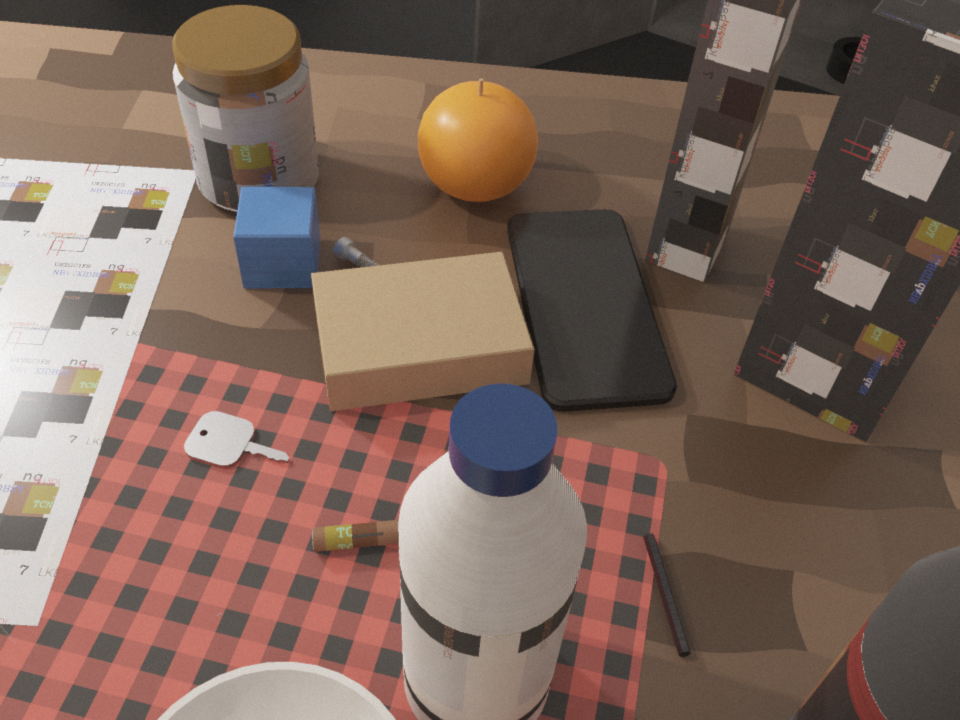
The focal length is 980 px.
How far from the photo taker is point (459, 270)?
1.690 feet

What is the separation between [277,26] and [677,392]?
290mm

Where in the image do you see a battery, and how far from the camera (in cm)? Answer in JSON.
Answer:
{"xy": [355, 535], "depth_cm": 43.3}

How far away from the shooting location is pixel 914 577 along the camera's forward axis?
280 mm

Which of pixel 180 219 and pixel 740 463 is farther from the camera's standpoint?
pixel 180 219

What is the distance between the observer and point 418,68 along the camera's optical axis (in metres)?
0.683

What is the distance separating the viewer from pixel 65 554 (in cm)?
43.1

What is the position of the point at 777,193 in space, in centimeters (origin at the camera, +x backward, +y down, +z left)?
(-61.3, -10.4, -18.6)

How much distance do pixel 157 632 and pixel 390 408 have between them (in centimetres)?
15.0

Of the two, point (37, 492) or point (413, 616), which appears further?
point (37, 492)

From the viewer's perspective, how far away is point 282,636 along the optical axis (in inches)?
16.21

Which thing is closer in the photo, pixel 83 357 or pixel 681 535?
pixel 681 535

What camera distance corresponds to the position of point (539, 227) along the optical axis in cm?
57.1

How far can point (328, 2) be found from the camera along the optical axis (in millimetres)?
2205

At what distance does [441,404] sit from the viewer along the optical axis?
1.622 ft

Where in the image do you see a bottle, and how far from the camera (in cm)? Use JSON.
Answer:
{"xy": [488, 562], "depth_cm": 28.6}

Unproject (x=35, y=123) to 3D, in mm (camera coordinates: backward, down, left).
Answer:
(-624, -150, 282)

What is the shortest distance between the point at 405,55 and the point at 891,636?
77.42 inches

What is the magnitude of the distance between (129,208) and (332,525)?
25.1 centimetres
